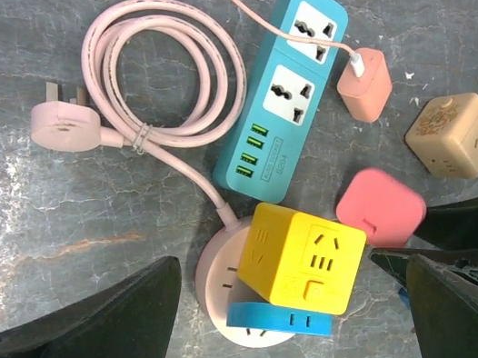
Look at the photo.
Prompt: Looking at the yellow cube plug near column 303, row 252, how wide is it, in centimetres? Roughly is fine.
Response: approximately 8 cm

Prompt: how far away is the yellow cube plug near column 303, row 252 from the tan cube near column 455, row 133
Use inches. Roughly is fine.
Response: approximately 7 in

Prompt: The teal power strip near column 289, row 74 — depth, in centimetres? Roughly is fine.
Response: approximately 28 cm

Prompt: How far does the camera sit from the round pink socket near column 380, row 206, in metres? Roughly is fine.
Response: approximately 0.33 m

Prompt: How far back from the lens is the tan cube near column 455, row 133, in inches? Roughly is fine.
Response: approximately 13 in

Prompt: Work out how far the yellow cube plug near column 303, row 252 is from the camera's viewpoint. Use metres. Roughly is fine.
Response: approximately 0.24 m

